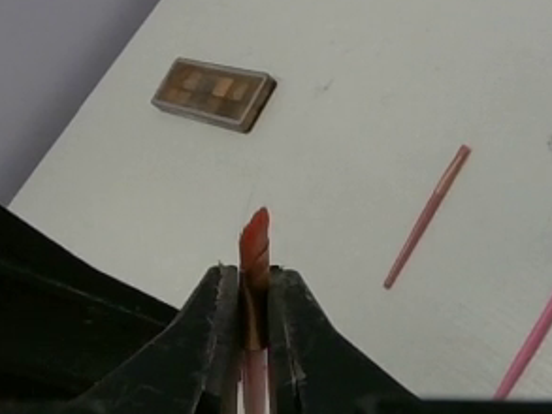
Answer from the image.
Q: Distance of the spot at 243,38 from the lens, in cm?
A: 66.0 centimeters
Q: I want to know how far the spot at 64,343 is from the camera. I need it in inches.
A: 6.5 inches
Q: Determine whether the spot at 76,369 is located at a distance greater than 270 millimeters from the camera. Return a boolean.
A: False
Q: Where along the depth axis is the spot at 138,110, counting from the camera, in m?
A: 0.703 meters
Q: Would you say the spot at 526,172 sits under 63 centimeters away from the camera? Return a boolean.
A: True
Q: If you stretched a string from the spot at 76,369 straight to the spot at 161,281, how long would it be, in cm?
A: 41.3 centimeters
